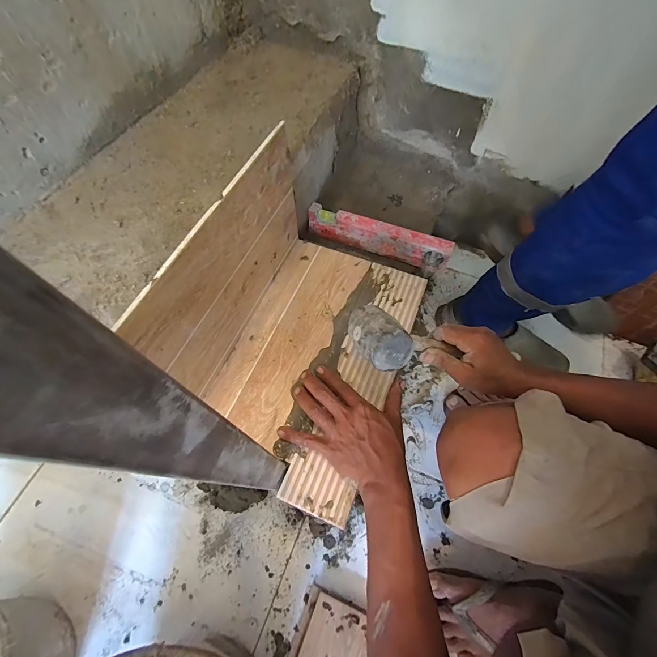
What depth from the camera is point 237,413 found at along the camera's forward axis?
0.455 meters

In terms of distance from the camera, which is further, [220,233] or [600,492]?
[220,233]

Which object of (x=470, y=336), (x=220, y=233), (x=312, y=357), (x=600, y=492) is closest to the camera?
(x=600, y=492)

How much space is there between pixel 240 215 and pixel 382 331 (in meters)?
0.220

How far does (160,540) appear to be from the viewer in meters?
0.573

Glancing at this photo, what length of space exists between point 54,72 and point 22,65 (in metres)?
0.036

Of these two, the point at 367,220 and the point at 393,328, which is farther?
the point at 367,220

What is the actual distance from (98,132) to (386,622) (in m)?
0.708

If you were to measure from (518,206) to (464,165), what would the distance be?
0.161 meters

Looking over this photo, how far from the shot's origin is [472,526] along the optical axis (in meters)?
0.286

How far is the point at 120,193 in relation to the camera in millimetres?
451

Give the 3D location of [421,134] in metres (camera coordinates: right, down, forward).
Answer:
(0.198, -0.414, 0.698)

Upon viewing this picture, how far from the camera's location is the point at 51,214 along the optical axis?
0.429 meters

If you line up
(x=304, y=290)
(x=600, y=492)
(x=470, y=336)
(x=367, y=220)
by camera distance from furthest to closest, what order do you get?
(x=367, y=220) → (x=304, y=290) → (x=470, y=336) → (x=600, y=492)

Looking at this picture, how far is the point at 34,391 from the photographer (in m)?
0.068

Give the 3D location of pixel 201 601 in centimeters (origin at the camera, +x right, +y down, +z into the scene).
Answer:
(-20.8, 44.7, 53.6)

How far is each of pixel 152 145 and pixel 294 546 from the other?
69.7cm

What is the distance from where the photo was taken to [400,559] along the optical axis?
0.337m

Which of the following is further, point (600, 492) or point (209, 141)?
point (209, 141)

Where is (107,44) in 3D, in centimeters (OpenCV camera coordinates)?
(-30.5, -39.3, 45.2)

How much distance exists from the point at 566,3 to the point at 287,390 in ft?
2.231

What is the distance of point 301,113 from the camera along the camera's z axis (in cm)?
55.4

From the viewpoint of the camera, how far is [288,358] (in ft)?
1.621
